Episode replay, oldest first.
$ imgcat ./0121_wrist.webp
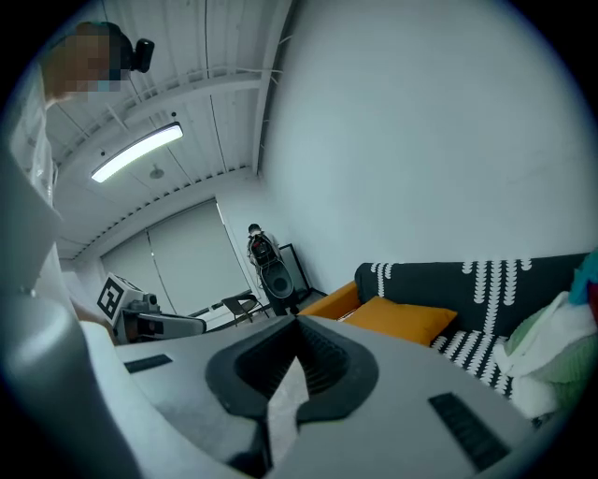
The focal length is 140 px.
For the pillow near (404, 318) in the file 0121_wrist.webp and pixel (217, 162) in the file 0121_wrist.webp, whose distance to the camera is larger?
Pixel (217, 162) in the file 0121_wrist.webp.
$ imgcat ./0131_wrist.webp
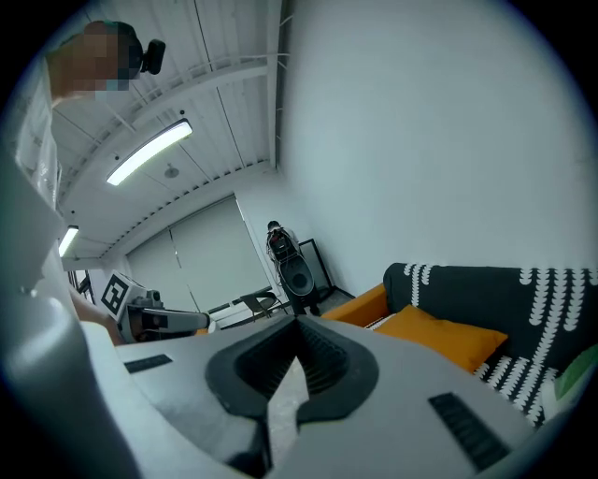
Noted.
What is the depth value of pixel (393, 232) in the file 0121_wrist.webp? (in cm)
Around 77.8 centimetres.
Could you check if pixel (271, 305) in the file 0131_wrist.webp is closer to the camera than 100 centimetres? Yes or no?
No.
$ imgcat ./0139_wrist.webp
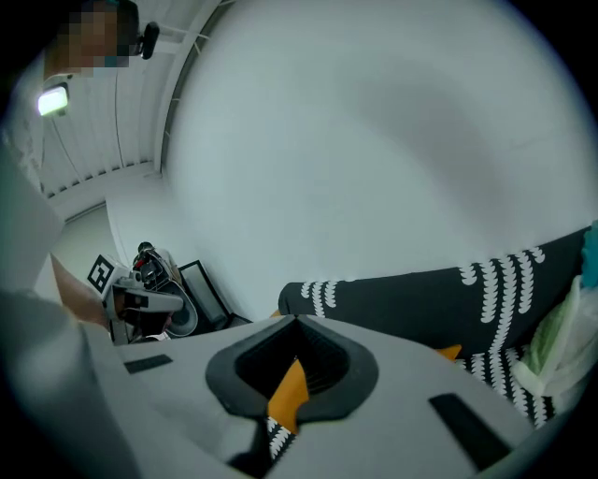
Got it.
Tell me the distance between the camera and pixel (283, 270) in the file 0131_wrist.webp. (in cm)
Around 175.2 centimetres.
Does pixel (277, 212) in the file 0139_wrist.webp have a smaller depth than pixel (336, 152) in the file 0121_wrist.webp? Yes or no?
Yes.
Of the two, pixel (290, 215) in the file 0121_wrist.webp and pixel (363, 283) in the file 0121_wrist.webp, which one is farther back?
Pixel (290, 215) in the file 0121_wrist.webp.
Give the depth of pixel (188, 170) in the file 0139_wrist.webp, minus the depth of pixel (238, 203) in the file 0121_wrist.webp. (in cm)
-168.7 centimetres.
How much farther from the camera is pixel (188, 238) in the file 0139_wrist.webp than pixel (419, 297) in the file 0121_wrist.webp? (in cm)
110.5 centimetres.
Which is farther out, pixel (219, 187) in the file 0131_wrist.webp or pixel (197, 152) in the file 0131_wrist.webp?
Pixel (219, 187) in the file 0131_wrist.webp.
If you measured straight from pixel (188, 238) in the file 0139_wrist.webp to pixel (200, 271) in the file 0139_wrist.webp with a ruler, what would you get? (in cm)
Around 51.3 centimetres.
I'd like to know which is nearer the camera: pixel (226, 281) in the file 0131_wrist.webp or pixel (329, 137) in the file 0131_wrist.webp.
Pixel (329, 137) in the file 0131_wrist.webp.
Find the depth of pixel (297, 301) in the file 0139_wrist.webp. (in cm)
Around 63.9 centimetres.
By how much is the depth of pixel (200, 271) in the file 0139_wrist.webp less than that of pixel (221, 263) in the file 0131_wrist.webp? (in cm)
92.2 centimetres.
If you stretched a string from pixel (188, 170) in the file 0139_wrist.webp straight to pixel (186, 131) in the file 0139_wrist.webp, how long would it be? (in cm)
Around 42.4 centimetres.
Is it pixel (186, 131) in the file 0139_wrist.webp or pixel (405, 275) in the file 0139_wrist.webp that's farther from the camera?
Pixel (186, 131) in the file 0139_wrist.webp.
